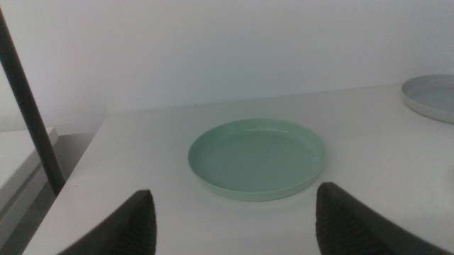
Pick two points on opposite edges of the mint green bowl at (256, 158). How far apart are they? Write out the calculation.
Actual size ≈ 18.5 cm
Opposite edges: (189, 160), (324, 160)
Size in the image = 324 − 189 = 135 px
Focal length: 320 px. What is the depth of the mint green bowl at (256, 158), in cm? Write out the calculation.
Distance from the camera = focal length × actual size / size in the image = 320 × 18.5 / 135 = 43.9 cm
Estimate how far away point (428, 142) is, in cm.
46.5
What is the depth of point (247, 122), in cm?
53.8
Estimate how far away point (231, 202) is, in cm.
38.2
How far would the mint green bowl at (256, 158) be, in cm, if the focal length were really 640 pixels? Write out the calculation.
Distance from the camera = focal length × actual size / size in the image = 640 × 18.5 / 135 = 87.7 cm
